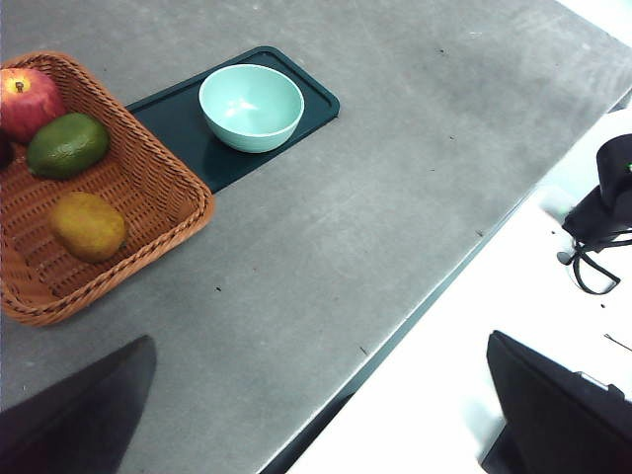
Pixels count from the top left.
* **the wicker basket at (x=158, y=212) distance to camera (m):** 0.47
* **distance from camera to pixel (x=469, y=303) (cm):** 49
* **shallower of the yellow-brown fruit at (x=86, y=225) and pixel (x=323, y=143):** yellow-brown fruit at (x=86, y=225)
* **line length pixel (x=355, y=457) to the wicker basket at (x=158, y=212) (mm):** 309
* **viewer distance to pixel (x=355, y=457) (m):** 0.39
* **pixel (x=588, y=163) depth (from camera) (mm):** 652
